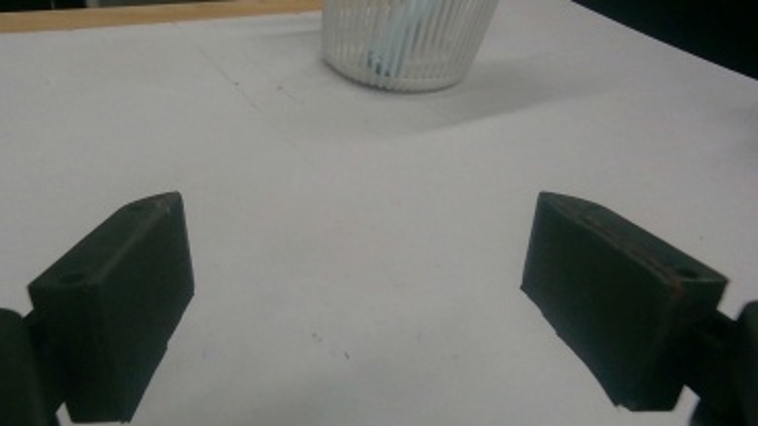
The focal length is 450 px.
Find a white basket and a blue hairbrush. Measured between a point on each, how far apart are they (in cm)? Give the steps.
White basket: at (409, 42), depth ≈ 30.9 cm
Blue hairbrush: at (385, 54), depth ≈ 31.6 cm
Offset across the image ≈ 1.7 cm
Depth offset = 31.6 - 30.9 = 0.7 cm
Distance = √(offset across the image² + depth offset²) = √(1.7² + 0.7²) = 1.8 cm
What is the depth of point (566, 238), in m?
0.09
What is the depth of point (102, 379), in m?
0.07
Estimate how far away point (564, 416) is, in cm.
16.9
